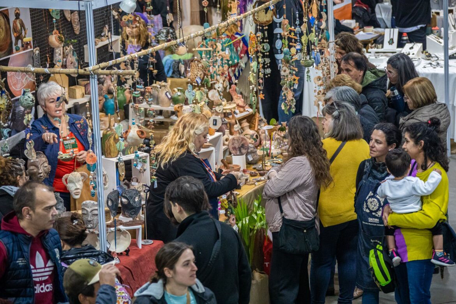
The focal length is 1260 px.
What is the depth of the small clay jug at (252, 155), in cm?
1103.9
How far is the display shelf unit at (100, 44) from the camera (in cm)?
1097.7
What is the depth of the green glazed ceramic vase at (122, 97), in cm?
1037.5
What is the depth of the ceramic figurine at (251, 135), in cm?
1148.4
